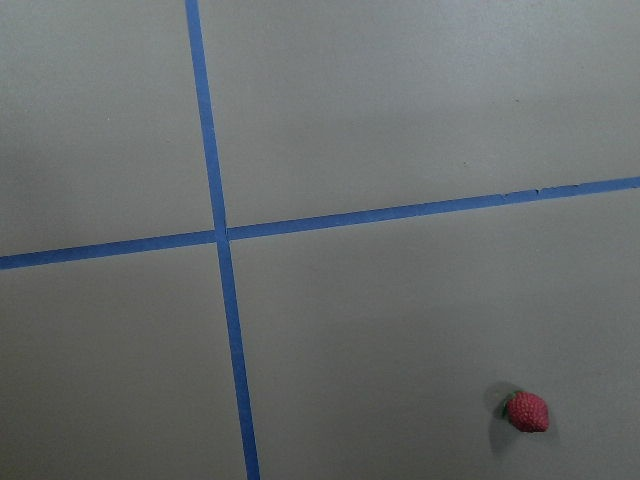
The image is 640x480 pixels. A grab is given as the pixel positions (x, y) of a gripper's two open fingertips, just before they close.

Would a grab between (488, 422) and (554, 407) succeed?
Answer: Yes

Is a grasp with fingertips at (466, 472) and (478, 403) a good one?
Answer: No

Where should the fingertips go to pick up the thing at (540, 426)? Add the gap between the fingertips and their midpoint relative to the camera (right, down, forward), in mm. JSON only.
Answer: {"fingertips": [[504, 435], [536, 380]], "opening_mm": 52, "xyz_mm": [164, 136, 381]}

